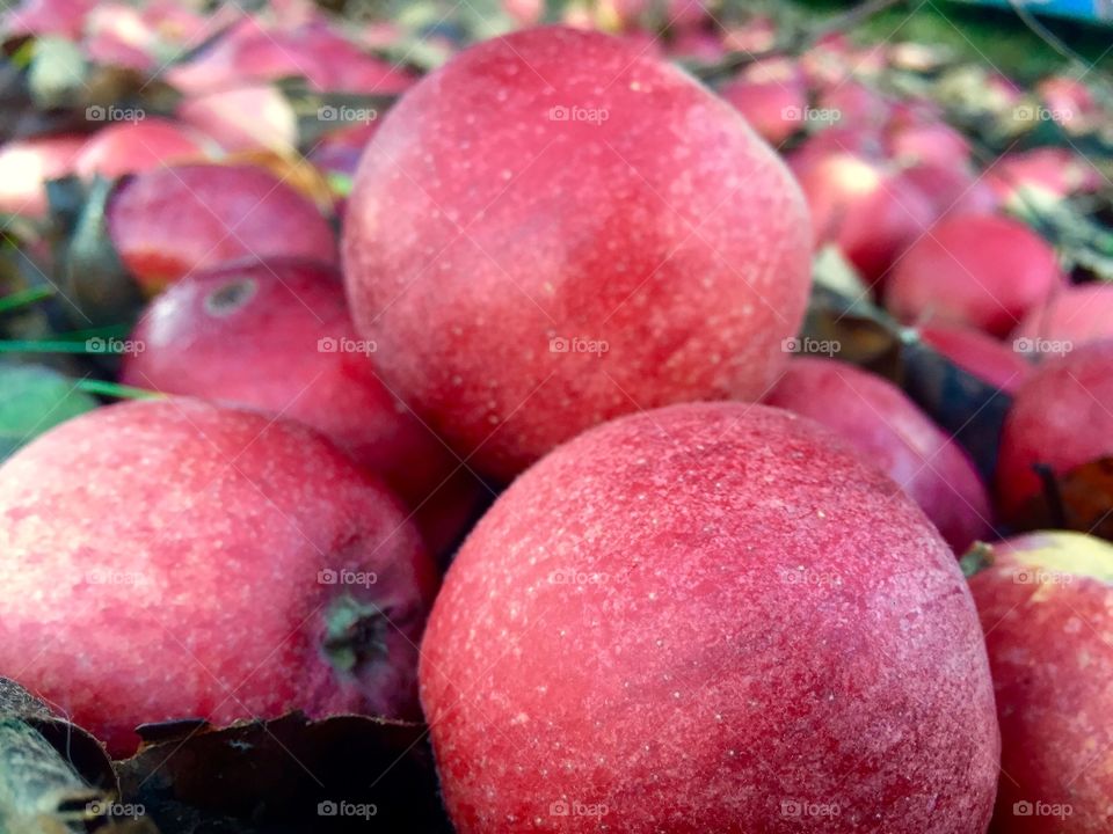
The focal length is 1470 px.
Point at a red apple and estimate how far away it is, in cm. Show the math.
Pixel: (569, 243)
Opposite edges: (347, 254), (806, 236)
Size in the image = sqrt((806 - 347)^2 + (254 - 236)^2) = 459 px
True size ≈ 6.8 cm
Distance from the camera = focal length * true size / size in the image = 1470 * 6.8 / 459 = 21.8 cm
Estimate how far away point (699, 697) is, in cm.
16.7
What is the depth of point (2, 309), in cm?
28.1
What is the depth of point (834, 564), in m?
0.172
